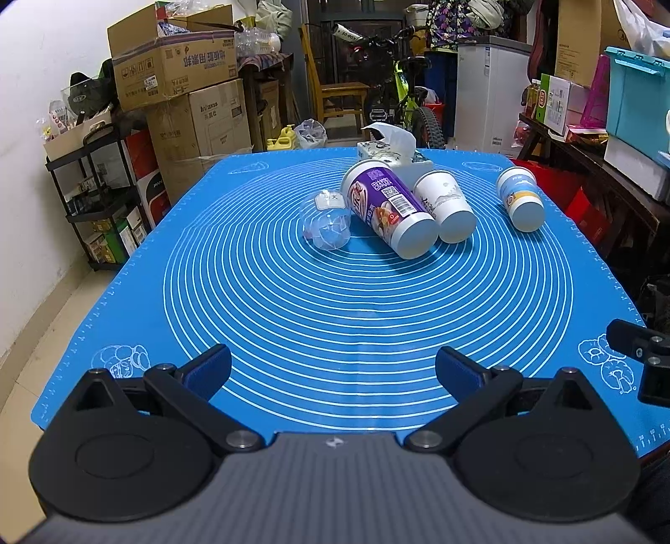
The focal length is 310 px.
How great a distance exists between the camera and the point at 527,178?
1.208 ft

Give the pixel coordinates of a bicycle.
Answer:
(402, 100)

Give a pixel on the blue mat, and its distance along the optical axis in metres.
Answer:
[335,317], 0.283 metres

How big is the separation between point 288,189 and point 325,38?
273.3cm

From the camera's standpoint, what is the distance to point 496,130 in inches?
51.68

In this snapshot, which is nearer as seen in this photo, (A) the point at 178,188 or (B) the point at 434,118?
(B) the point at 434,118

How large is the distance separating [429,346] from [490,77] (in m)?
1.496

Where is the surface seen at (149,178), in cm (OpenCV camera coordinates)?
(-75.3, -38.1, 106.0)

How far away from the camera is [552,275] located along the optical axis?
302 mm

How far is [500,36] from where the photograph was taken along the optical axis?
4.750 feet

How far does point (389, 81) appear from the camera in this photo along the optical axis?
137.3 centimetres

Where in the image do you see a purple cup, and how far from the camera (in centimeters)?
(389, 209), 32.3 centimeters

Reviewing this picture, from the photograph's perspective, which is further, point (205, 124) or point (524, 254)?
point (205, 124)

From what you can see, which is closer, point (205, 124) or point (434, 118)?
point (434, 118)

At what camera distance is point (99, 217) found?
2.931 ft

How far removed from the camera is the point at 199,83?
2.892 feet

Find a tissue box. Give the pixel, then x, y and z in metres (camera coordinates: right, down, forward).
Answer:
[390, 153], at (0.085, -0.186, 0.456)

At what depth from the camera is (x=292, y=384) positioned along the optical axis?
23.0cm

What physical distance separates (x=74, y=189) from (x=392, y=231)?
4.309ft

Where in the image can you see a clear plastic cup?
[327,221]

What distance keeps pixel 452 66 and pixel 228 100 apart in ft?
5.106

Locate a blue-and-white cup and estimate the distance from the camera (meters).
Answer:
[520,198], 0.351 meters

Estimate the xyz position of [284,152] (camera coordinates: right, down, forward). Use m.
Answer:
(-0.117, -0.273, 0.663)
